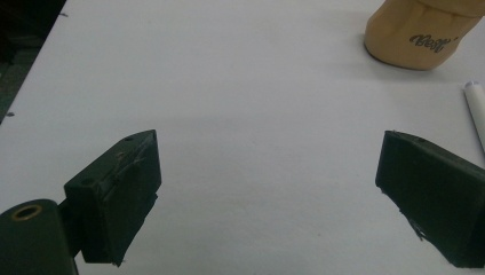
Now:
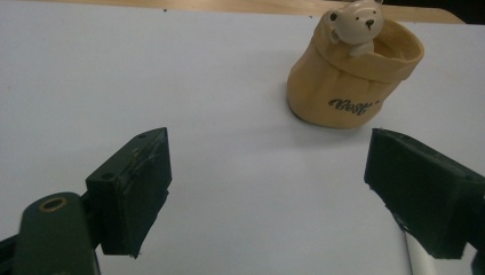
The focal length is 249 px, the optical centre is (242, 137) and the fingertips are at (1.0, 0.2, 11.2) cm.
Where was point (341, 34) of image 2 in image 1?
out of view
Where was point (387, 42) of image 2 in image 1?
out of view
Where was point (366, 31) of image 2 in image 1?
out of view
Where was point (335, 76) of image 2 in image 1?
[421, 11]
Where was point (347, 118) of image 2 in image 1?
[424, 55]
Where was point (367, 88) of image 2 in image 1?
[449, 23]
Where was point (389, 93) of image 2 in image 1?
[470, 29]
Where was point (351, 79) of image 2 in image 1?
[436, 14]
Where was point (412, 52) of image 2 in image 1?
out of view
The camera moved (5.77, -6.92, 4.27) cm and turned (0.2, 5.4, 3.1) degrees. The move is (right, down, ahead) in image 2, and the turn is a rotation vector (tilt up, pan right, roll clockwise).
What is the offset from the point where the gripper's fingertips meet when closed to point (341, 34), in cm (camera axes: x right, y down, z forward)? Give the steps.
Match in image 1: out of view, so can't triangulate
Depth ≈ 15.7 cm
Right of the camera = (x - centre x) · depth / focal length = (341 - 242) · 15.7 / 249 = 6.2 cm
Down from the camera = (y - centre y) · depth / focal length = (34 - 137) · 15.7 / 249 = -6.5 cm
From the fingertips = (right, down, depth) - fingertips = (6.2, -6.5, 15.7) - (1.0, 0.2, 11.2) = (5.2, -6.7, 4.5) cm
Would closing now pinch that exact spot? no
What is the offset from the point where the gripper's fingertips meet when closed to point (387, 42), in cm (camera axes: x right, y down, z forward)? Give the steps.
Match in image 1: out of view, so can't triangulate
Depth ≈ 20.7 cm
Right of the camera = (x - centre x) · depth / focal length = (387 - 242) · 20.7 / 249 = 12.1 cm
Down from the camera = (y - centre y) · depth / focal length = (42 - 137) · 20.7 / 249 = -7.9 cm
From the fingertips = (right, down, depth) - fingertips = (12.1, -7.9, 20.7) - (1.0, 0.2, 11.2) = (11.1, -8.1, 9.5) cm
Would closing now pinch that exact spot? no
